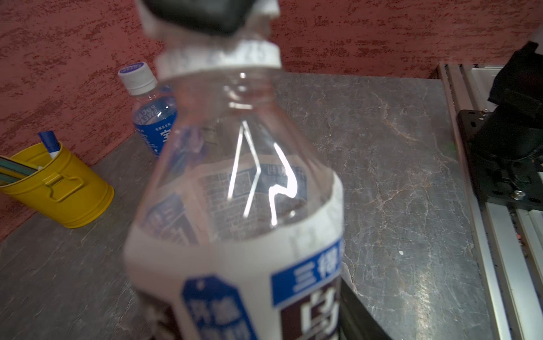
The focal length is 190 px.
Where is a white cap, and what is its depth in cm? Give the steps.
Location: (136, 76)
Endpoints: (125, 86), (151, 70)
Size in pixels = sqrt((151 - 125)**2 + (86 - 70)**2) = 31 px
True size ~ 3.0 cm
Distance from the camera = focal length * true size / size in pixels = 190 * 3.0 / 31 = 18.4 cm
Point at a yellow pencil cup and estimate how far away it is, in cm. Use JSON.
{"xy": [63, 190], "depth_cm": 29.7}
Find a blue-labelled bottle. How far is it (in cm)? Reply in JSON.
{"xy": [155, 108], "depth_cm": 21.6}
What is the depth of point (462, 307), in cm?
20.1
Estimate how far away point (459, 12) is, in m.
0.437
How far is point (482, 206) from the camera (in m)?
0.266
